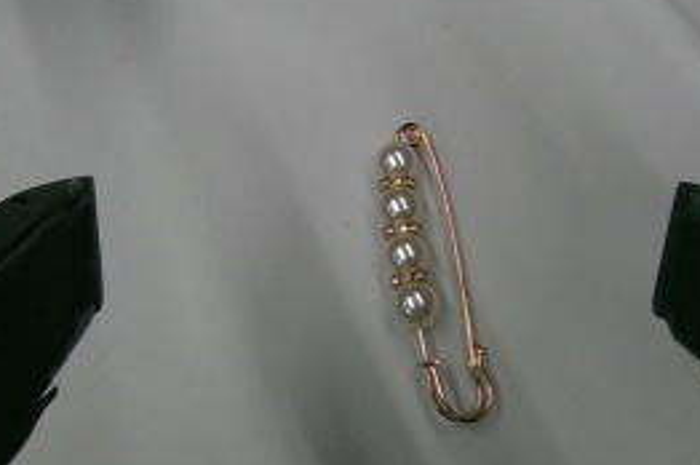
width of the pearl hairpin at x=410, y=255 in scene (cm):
1.9
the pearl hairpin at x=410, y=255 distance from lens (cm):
15.0
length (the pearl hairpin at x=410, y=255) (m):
0.075
